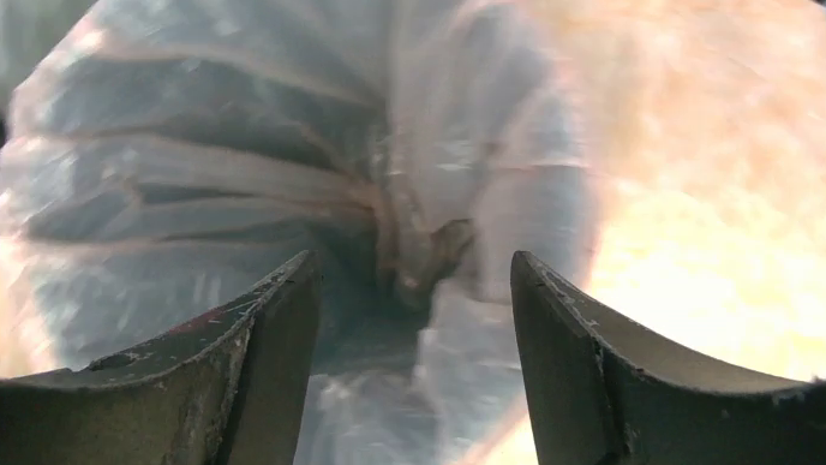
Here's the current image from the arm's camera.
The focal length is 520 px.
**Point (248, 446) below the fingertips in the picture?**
Yes.

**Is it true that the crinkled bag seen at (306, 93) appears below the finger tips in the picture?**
No.

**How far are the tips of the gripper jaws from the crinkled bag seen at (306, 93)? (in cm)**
19.7 cm.

